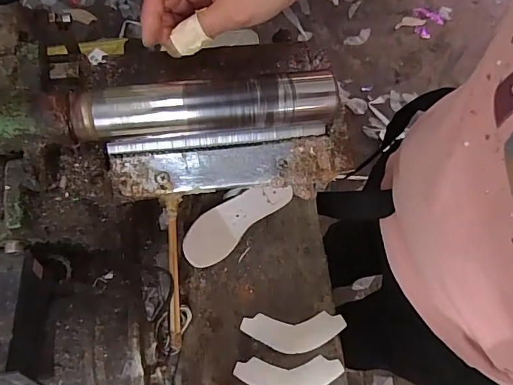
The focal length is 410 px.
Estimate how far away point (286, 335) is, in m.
0.467
